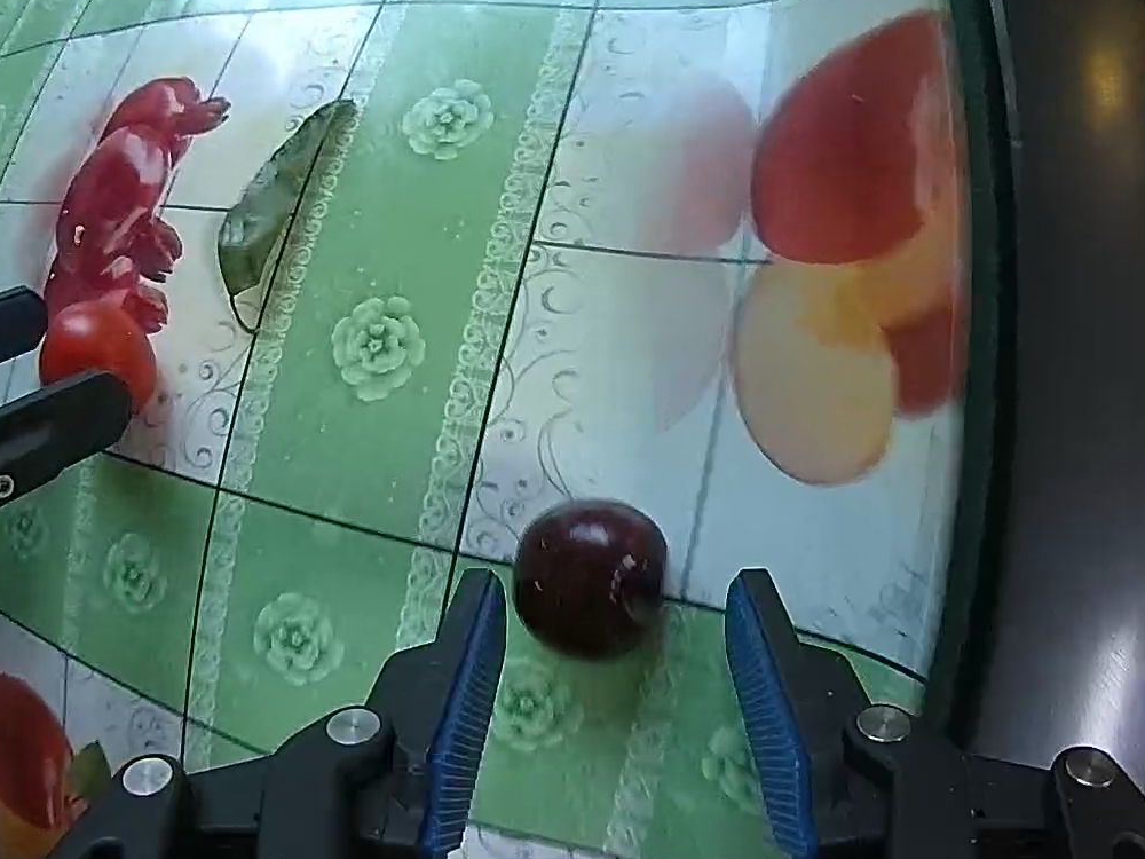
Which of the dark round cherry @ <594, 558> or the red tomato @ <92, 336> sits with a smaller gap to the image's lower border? the dark round cherry
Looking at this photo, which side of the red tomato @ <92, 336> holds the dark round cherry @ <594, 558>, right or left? right
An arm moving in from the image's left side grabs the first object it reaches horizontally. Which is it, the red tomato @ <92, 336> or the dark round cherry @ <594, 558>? the red tomato
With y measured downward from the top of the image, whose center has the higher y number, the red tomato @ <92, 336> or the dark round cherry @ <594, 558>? the dark round cherry
